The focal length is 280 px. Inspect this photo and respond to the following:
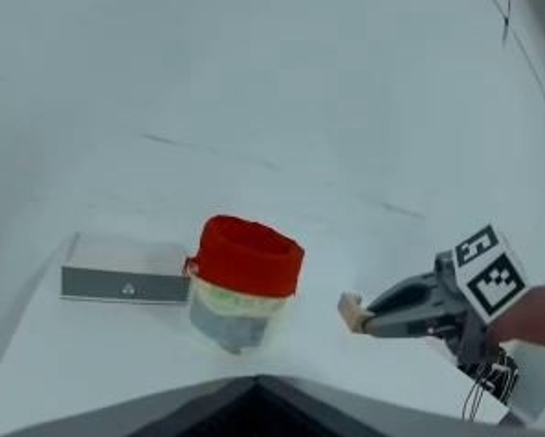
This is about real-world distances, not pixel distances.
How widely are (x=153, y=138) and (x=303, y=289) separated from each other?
558 mm

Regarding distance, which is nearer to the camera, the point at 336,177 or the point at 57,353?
the point at 57,353

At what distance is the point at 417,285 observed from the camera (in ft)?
1.106

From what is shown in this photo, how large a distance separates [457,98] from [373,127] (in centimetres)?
47.7

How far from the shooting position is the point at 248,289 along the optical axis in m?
0.403

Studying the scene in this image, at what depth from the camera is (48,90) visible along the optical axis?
0.419 m

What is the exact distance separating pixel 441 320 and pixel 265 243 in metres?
0.343

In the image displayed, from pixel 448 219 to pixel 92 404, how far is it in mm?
1282

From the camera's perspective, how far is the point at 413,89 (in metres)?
0.804

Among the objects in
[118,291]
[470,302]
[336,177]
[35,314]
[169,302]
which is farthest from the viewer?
[336,177]

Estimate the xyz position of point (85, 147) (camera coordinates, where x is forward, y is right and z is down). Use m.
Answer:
(0.479, -0.368, -0.148)

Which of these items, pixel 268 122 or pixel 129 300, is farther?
pixel 268 122

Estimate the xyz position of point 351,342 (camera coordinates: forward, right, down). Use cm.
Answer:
(57.1, 17.9, 27.3)

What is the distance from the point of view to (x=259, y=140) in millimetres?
636

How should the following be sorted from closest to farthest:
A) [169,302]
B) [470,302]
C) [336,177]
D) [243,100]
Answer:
[470,302]
[169,302]
[243,100]
[336,177]

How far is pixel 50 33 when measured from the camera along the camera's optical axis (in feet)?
1.279

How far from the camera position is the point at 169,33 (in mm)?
491

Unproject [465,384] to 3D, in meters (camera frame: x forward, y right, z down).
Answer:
(0.505, 0.452, 0.371)

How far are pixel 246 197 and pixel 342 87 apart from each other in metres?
0.383

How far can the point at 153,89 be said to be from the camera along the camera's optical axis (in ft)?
1.669

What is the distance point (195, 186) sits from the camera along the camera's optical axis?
600mm

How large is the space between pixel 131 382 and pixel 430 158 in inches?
41.64

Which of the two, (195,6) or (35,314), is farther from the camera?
(195,6)
